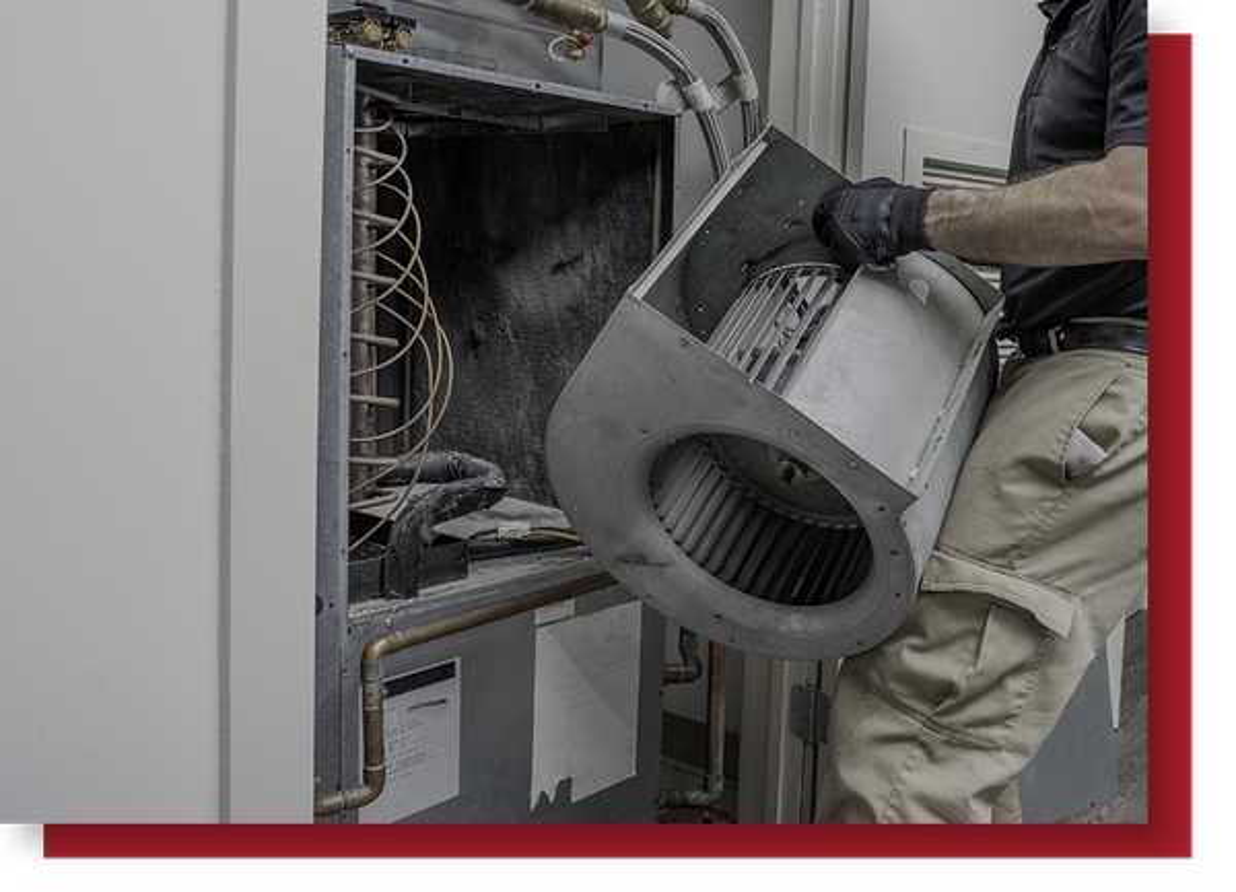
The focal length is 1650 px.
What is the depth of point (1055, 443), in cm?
168.2
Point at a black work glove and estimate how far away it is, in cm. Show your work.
Position in the image: (872, 221)
Endpoints: (816, 231), (925, 215)
Apparent size = √((925 - 816)² + (231 - 215)²) = 110 px
Physical size ≈ 11.3 cm
Depth = focal length · physical size / apparent size = 1650 · 11.3 / 110 = 169.5 cm
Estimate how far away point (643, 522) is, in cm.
173.3
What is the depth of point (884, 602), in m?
1.658
